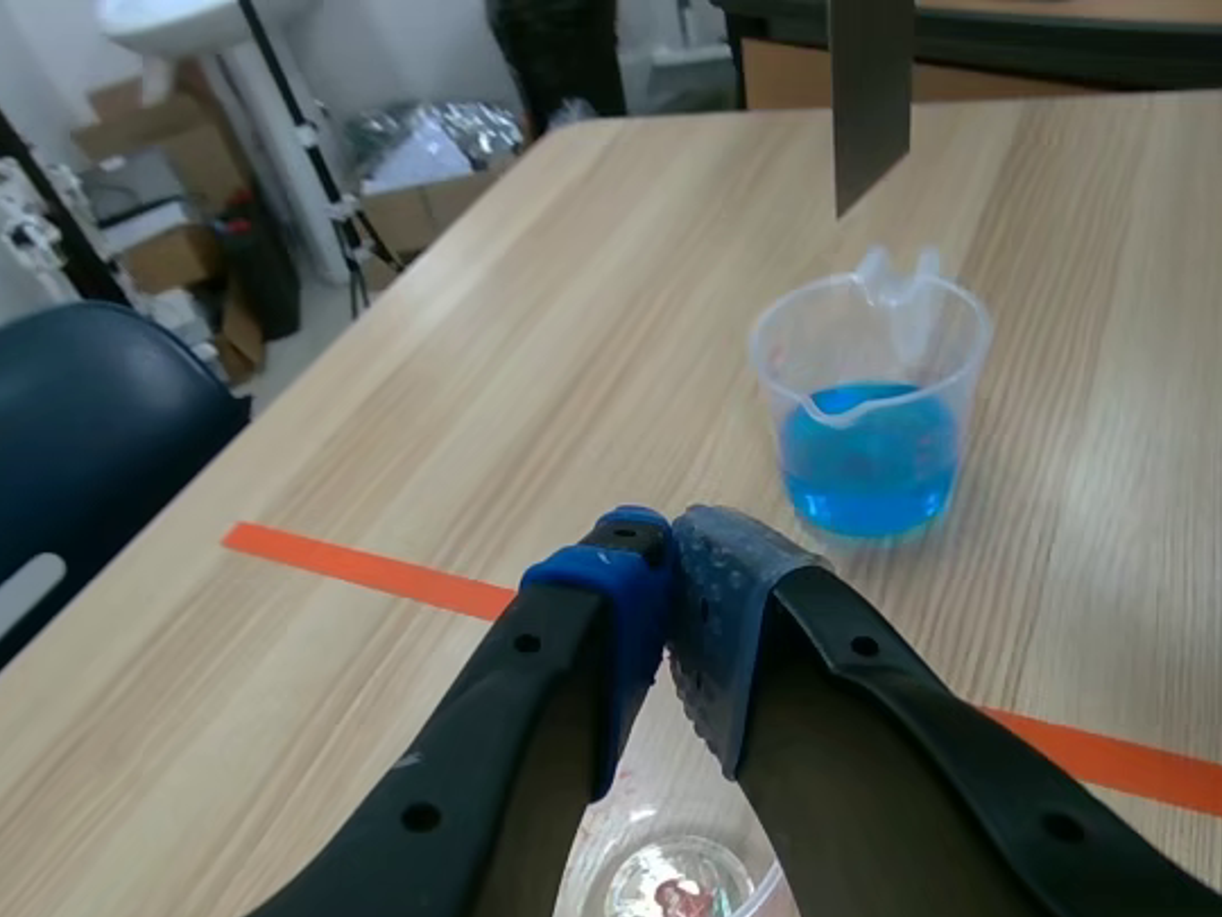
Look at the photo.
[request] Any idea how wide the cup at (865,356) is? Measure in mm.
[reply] 82 mm or so.
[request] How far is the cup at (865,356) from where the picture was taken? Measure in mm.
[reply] Depth: 407 mm.
